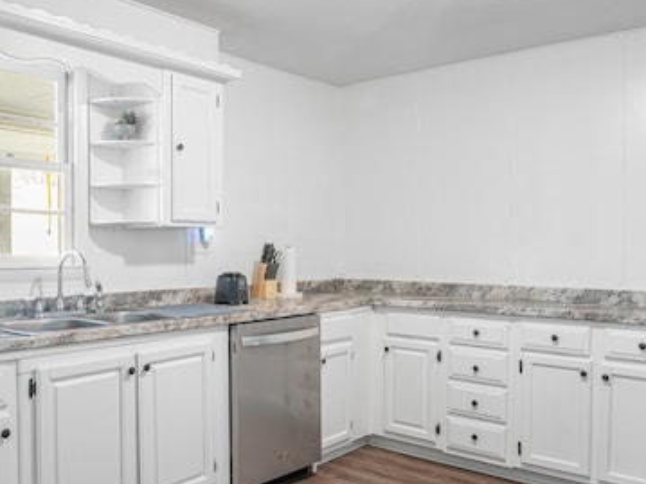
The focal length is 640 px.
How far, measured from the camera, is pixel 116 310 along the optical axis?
3.26m

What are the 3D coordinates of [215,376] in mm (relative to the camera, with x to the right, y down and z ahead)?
(-521, 649, 3039)

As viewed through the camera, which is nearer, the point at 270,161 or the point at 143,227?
the point at 143,227

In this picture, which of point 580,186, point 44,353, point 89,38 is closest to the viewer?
point 44,353

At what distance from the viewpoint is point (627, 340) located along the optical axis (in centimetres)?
330

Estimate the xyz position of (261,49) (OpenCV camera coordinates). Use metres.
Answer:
(-0.39, -1.19, 4.00)

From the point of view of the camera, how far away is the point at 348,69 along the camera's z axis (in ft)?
14.8

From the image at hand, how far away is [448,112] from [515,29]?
0.80m

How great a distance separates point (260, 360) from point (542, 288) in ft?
6.14

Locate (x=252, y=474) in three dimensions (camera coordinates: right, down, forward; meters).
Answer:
(-0.36, 1.17, 3.20)

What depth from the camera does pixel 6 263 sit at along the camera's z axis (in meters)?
2.81

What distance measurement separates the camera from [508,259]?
4193mm

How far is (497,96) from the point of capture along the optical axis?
426cm

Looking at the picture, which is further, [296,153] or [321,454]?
[296,153]

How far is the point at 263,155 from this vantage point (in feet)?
14.2

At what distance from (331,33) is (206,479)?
98.7 inches

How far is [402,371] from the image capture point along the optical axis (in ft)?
13.2

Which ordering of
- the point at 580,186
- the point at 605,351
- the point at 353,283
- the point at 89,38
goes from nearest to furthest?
the point at 89,38 < the point at 605,351 < the point at 580,186 < the point at 353,283

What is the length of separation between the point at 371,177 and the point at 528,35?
1.46 meters

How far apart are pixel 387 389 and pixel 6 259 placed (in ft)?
7.87

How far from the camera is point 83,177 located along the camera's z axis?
3154 millimetres

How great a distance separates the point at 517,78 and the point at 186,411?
289 cm

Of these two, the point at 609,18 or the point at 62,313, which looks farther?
the point at 609,18
